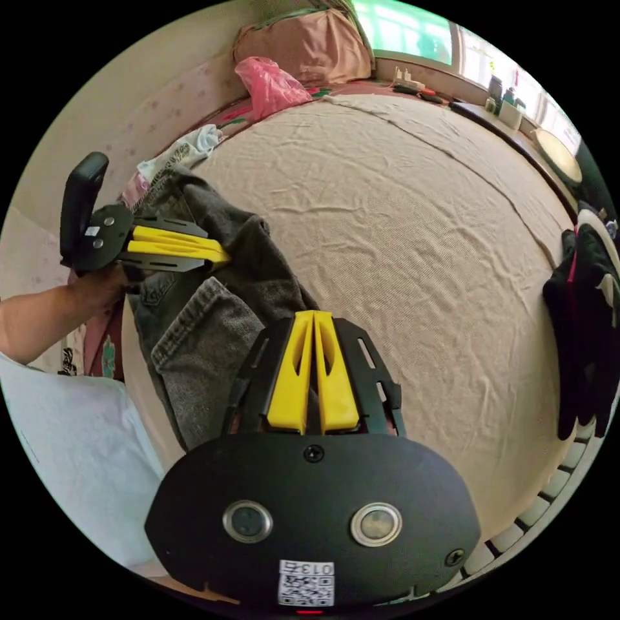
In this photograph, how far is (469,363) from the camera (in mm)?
139

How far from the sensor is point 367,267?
0.582ft

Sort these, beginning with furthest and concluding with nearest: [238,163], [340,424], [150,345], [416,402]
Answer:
[238,163] → [150,345] → [416,402] → [340,424]

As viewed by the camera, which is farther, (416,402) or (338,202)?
(338,202)

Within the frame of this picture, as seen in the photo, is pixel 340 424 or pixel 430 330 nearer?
pixel 340 424

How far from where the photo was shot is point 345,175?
0.209 m

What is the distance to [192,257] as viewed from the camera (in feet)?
0.460

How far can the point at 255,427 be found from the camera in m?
0.056

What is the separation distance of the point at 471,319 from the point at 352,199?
19.6 centimetres

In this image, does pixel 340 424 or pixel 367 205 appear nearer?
pixel 340 424

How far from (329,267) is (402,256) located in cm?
8.0

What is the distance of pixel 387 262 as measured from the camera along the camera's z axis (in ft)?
0.574

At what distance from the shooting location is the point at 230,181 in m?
0.255

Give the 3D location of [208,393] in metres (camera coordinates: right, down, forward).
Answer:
(-0.106, 0.079, 0.158)

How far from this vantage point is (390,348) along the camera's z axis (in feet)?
0.520

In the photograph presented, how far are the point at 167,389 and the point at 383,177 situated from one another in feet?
1.286

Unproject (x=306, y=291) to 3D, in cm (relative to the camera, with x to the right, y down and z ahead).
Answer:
(-0.5, -2.4, 17.8)

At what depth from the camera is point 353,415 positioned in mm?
61

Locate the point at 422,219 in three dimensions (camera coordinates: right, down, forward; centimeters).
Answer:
(13.3, -11.7, 17.7)

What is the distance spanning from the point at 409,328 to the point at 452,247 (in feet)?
0.376

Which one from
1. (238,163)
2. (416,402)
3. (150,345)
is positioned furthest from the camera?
(238,163)

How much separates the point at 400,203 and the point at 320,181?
0.115 meters

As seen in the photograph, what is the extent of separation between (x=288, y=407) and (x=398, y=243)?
191mm
